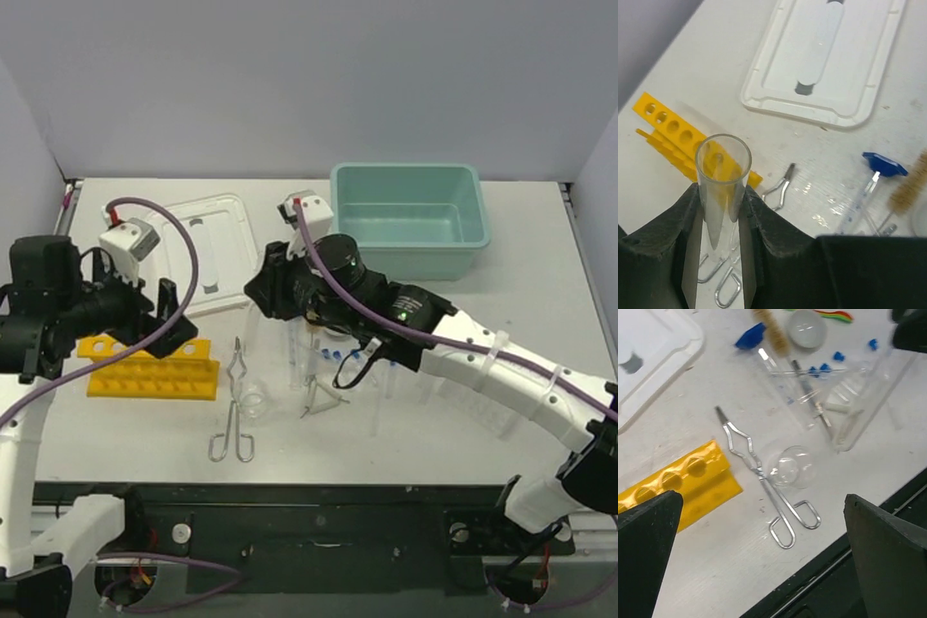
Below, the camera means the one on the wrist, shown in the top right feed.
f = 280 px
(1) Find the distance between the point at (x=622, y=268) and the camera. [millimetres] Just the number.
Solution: 39
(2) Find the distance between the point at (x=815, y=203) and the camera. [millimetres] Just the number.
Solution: 422
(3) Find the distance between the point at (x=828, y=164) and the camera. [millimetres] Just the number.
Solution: 436
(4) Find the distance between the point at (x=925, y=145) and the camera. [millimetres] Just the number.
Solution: 415
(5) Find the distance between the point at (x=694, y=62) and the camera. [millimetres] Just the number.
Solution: 561
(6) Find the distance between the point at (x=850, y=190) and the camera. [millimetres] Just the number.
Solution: 418
